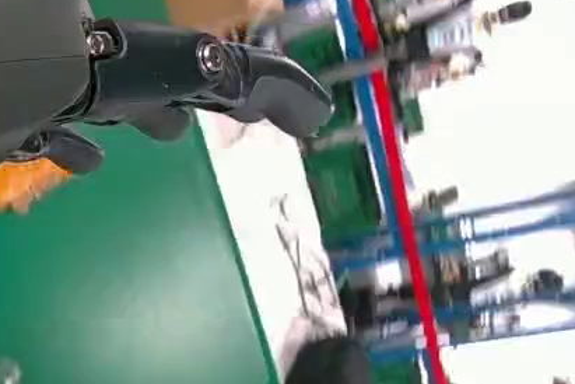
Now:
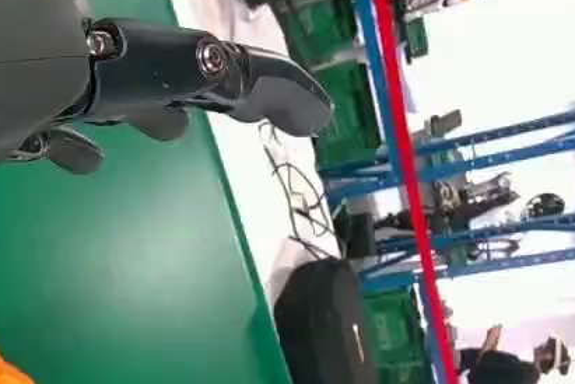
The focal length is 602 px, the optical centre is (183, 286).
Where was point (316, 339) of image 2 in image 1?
out of view
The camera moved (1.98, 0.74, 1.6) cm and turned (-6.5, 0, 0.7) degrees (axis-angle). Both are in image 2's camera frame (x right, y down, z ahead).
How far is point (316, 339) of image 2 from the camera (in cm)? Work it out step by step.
Match in image 1: out of view, so can't triangulate
Estimated depth ~ 92.7 cm
